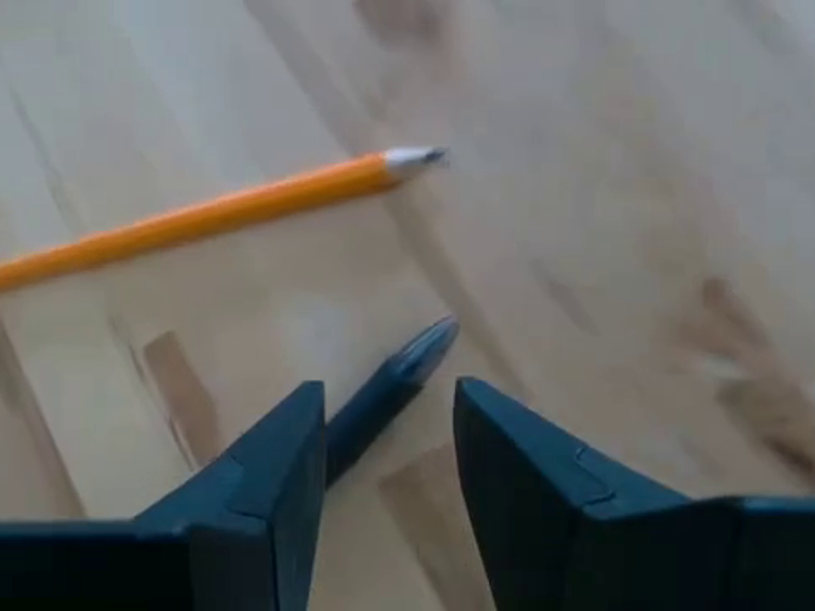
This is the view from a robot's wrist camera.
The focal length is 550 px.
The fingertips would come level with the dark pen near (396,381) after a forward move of 0.6 in.
